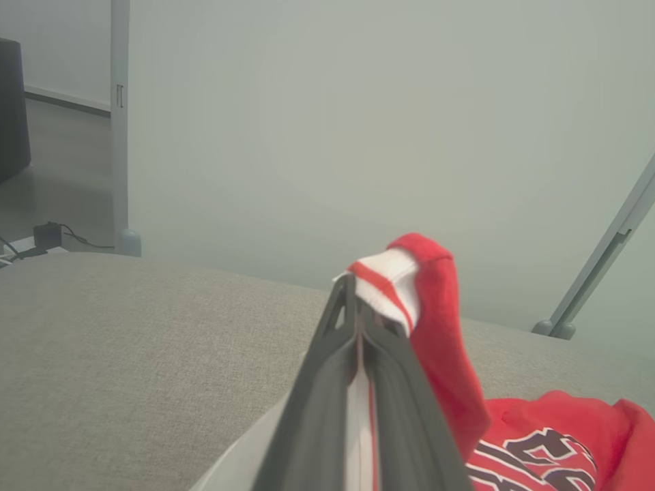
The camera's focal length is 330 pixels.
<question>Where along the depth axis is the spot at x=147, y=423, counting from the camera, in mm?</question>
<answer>216 mm</answer>
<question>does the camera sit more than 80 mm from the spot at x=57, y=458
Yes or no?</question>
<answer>Yes</answer>
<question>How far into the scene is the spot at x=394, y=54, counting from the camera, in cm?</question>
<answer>53.5 cm</answer>
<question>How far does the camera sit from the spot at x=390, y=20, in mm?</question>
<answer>516 mm</answer>
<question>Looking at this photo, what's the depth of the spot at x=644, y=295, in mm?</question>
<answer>703 mm</answer>
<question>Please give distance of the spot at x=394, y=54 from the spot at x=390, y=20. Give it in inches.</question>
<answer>1.8 in</answer>
